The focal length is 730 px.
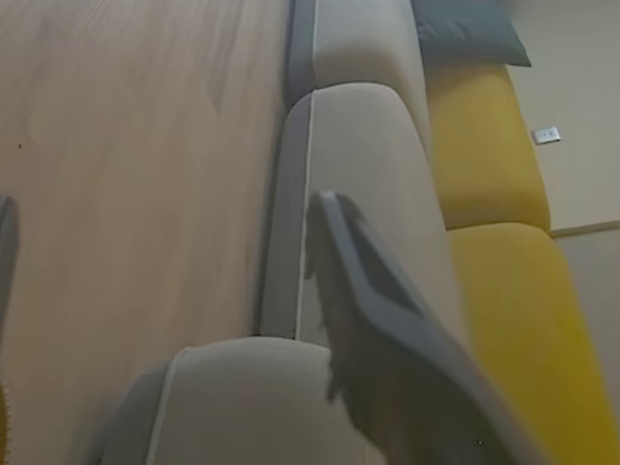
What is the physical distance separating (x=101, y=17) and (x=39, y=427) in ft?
2.022

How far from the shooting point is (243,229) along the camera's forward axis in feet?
5.078

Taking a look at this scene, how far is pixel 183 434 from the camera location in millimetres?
783

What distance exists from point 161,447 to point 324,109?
1.246 meters

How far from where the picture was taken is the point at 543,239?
7.275ft

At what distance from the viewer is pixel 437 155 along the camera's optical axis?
2.443 metres

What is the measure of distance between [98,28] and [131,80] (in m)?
0.114

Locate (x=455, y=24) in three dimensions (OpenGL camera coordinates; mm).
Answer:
(540, 786, -2777)

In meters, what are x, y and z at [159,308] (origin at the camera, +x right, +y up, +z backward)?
(-0.231, -0.116, -1.112)

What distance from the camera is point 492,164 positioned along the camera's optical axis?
2.379 m

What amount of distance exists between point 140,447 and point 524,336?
137.0 cm

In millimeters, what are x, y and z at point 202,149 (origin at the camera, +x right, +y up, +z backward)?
(-210, 161, -1401)

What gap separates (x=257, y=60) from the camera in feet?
6.241

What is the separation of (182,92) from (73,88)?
1.307 feet

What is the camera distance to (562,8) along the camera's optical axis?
349.2 centimetres

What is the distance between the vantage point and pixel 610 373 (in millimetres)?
2244

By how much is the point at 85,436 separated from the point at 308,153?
1021mm

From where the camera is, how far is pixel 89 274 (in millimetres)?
927
